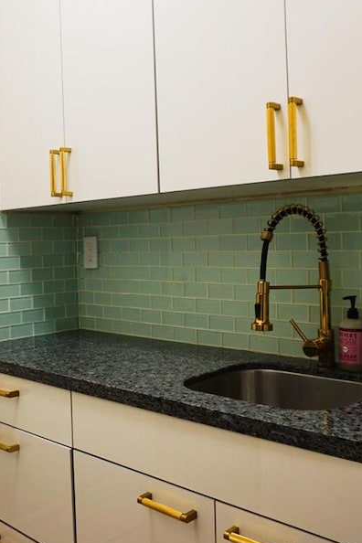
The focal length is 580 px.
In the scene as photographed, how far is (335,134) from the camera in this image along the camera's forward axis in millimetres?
1250

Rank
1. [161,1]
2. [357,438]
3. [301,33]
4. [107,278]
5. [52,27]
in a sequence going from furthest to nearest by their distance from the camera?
[107,278] > [52,27] > [161,1] > [301,33] > [357,438]

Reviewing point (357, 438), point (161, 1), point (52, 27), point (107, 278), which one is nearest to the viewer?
point (357, 438)

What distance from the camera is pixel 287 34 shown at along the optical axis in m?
1.30

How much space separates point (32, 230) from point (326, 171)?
135cm

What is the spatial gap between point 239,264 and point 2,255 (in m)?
0.91

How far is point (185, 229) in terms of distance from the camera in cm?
203

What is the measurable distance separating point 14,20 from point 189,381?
1.38 meters

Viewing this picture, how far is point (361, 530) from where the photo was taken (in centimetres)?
104

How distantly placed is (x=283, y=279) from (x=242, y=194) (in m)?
0.28

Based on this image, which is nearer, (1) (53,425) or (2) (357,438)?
(2) (357,438)

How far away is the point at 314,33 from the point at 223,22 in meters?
0.26

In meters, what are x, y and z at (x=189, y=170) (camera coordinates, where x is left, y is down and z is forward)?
(-0.02, -0.26, 1.53)

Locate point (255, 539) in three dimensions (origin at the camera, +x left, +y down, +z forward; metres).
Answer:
(-0.15, 0.53, 1.19)

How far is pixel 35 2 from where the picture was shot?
1900 millimetres

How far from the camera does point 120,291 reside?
7.47 ft

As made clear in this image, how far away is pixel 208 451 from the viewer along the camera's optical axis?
1263 mm

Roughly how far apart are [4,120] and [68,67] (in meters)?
0.39

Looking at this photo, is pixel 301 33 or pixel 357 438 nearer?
pixel 357 438

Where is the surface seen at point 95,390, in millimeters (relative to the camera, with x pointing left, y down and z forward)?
(218, 303, 1486)

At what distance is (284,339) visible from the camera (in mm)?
1791

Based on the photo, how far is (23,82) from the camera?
1.98 metres

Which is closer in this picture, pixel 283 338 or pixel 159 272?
pixel 283 338
